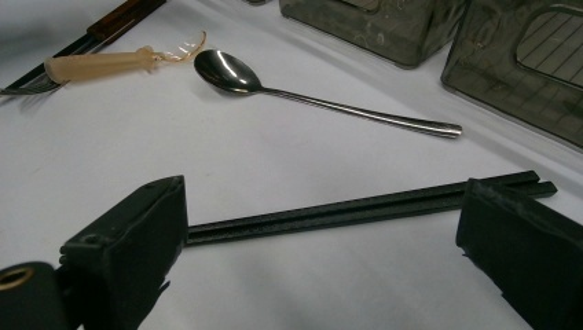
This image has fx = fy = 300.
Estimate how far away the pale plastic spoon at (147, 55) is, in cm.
23.0
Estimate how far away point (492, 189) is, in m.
0.074
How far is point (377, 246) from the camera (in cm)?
13.5
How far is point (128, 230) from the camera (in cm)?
6.1
